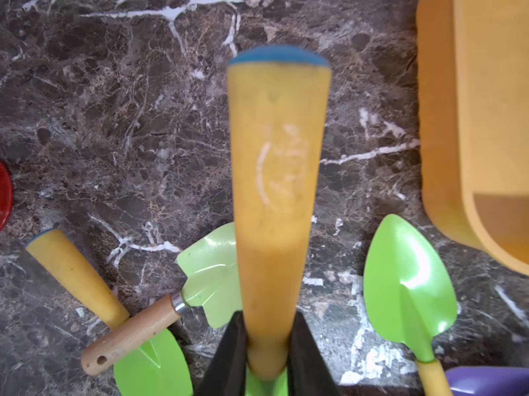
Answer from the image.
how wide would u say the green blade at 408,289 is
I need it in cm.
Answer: 8 cm
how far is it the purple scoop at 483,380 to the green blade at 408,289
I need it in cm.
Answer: 8 cm
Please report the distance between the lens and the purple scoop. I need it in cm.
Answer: 18 cm
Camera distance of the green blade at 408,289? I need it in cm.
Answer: 19 cm
